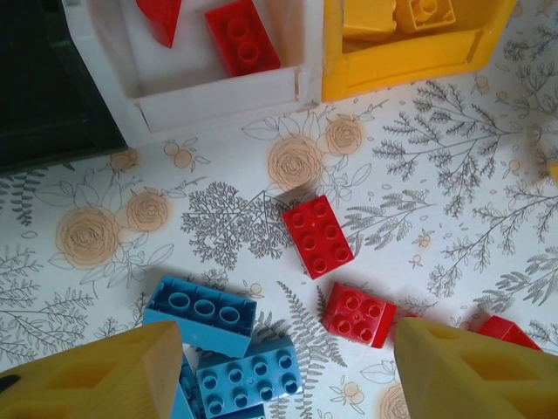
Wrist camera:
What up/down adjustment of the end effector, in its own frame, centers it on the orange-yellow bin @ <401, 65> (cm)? 6.1 up
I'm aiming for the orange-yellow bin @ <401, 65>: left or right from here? right
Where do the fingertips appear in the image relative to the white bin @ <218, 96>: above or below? Below.
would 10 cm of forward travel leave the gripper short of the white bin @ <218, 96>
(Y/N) Y.
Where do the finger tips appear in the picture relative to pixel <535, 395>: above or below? Above.
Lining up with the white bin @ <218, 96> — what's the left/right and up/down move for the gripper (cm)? 3.9 to the left, 4.6 up
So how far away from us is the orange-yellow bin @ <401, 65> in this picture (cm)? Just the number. 21.2
